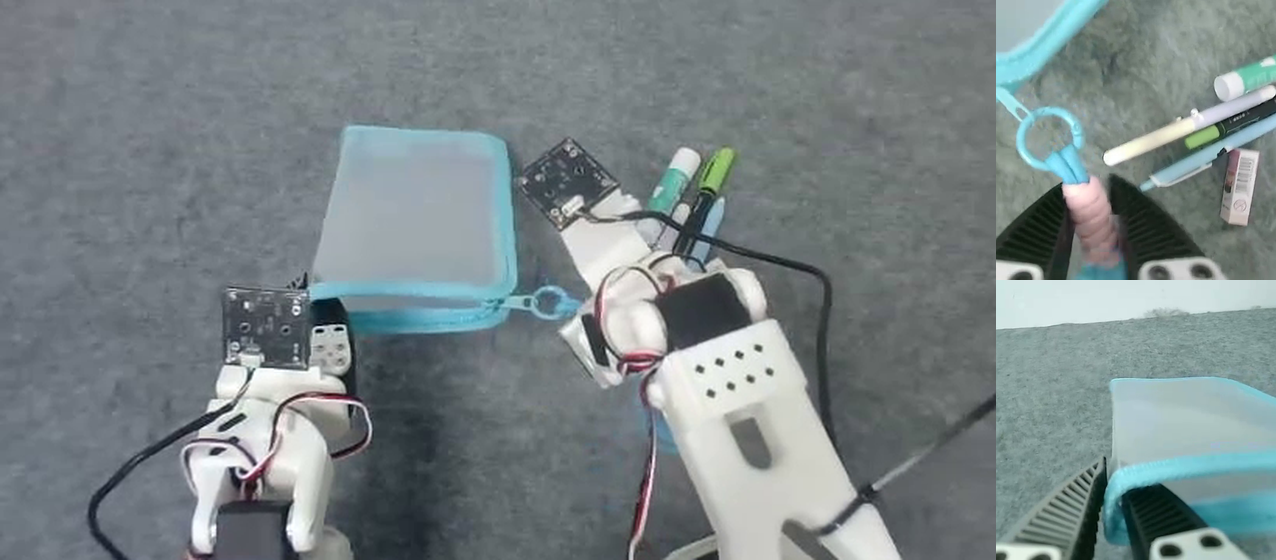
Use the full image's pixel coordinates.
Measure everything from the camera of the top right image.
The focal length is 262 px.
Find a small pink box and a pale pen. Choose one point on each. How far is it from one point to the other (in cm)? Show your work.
Small pink box: at (1239, 185), depth ≈ 20.2 cm
Pale pen: at (1185, 131), depth ≈ 20.0 cm
Difference across the image ≈ 5.8 cm
Depth difference = 20.2 - 20.0 = 0.2 cm
Total distance = √(difference across the image² + depth difference²) = √(5.8² + 0.2²) = 5.8 cm
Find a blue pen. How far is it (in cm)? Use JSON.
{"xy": [1214, 154], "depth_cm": 20.3}
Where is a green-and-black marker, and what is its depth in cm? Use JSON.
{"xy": [1231, 123], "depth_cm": 20.2}
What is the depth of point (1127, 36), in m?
0.195
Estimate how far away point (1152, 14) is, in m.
0.196
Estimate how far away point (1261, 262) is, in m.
0.225
